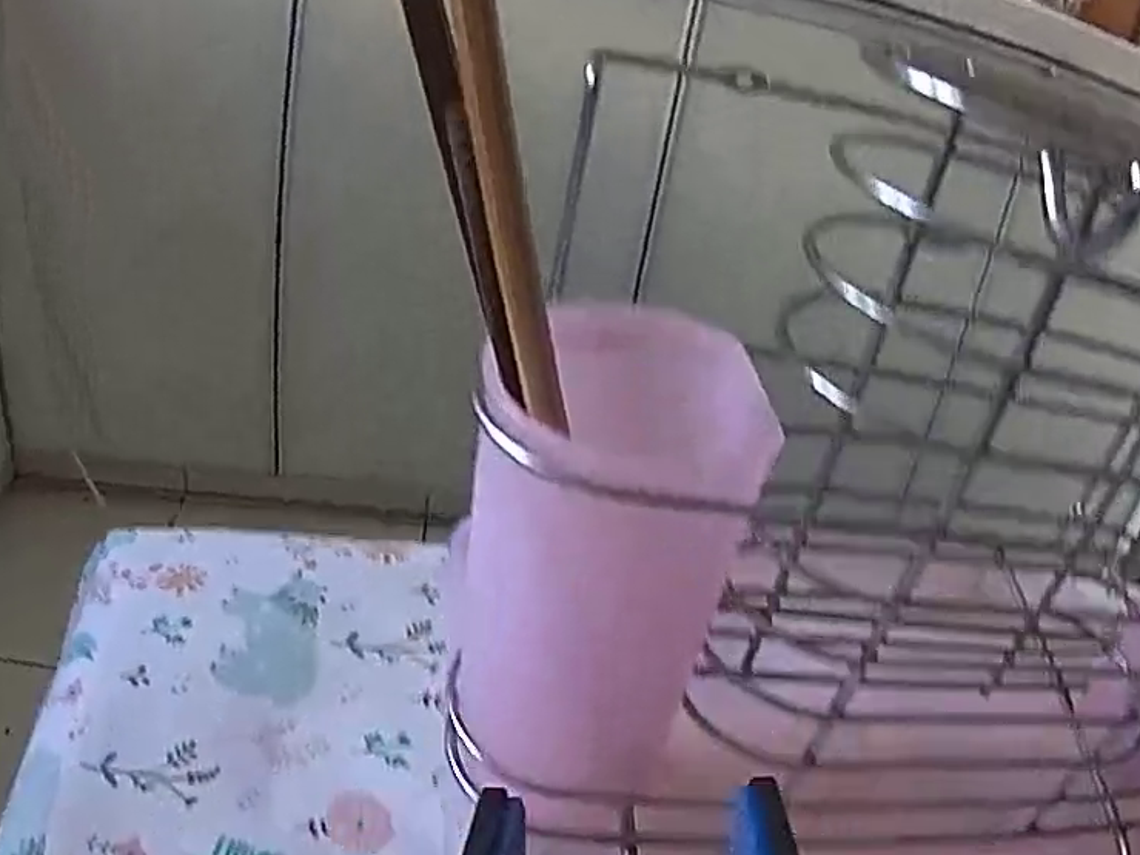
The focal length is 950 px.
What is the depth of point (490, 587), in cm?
20.3
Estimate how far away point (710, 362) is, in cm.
20.3
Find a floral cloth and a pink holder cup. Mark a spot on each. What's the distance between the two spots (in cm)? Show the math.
Floral cloth: pixel (234, 760), depth ≈ 28.5 cm
Pink holder cup: pixel (603, 536), depth ≈ 17.8 cm
Offset in the image plane ≈ 14.0 cm
Depth offset = 28.5 - 17.8 = 10.7 cm
Distance = √(offset in the image plane² + depth offset²) = √(14.0² + 10.7²) = 17.6 cm
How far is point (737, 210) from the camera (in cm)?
95.7
